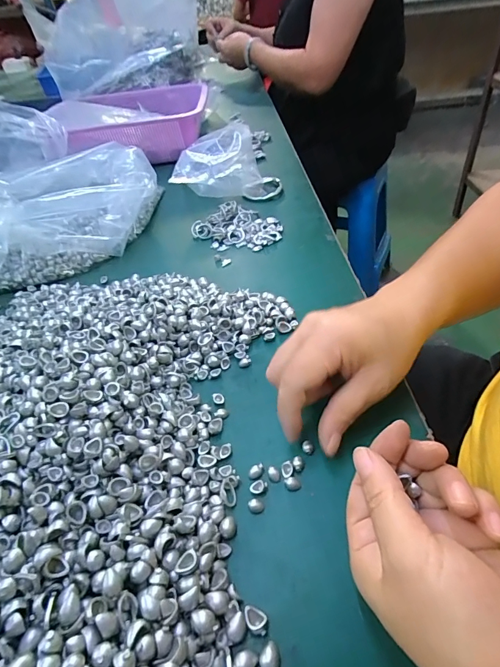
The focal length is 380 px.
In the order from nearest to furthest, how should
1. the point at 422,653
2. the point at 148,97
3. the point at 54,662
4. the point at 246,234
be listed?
1. the point at 422,653
2. the point at 54,662
3. the point at 246,234
4. the point at 148,97

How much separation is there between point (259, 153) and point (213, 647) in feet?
2.105

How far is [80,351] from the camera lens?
29.5 cm

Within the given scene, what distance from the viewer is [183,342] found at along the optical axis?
1.089ft

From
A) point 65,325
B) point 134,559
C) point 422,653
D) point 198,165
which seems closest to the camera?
point 422,653

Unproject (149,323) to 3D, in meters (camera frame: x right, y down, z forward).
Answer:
(-0.087, -0.010, 0.336)

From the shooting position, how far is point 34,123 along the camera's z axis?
1.959ft

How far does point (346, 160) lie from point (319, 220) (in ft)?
2.164

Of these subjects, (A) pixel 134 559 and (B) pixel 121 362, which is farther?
(B) pixel 121 362

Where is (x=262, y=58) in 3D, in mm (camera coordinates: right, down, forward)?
(32, -646, 872)

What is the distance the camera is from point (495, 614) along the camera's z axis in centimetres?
13.5

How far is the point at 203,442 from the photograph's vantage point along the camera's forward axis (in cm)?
27.0

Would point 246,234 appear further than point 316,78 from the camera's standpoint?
No

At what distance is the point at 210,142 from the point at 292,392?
1.424ft

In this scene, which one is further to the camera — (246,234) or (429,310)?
(246,234)

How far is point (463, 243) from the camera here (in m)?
0.289

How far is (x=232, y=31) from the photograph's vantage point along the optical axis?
90.2cm

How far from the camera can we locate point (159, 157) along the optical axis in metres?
0.658

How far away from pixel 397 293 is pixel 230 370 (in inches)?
5.74

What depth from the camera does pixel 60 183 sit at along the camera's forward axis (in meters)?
0.517

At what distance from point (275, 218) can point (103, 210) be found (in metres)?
0.208

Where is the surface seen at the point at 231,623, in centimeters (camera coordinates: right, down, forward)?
(-0.9, 14.4, 19.2)

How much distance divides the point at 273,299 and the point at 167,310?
0.327ft
